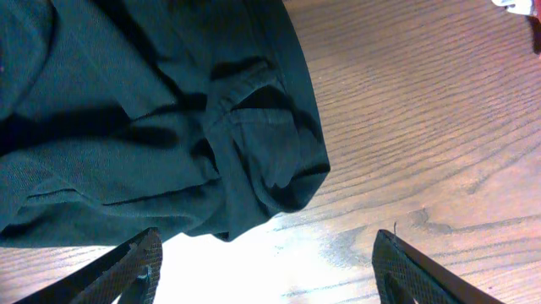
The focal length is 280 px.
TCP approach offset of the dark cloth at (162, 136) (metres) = 0.083
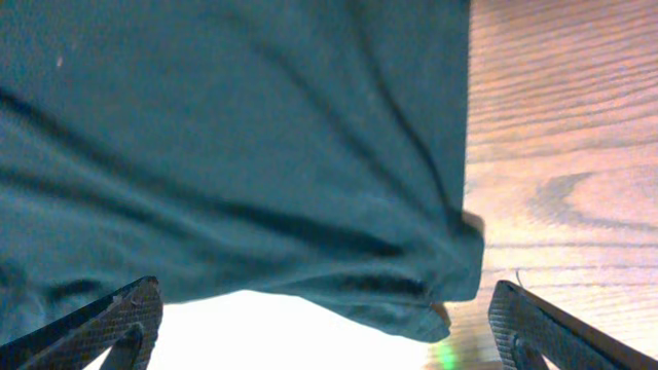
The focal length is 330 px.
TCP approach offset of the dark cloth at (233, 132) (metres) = 0.163
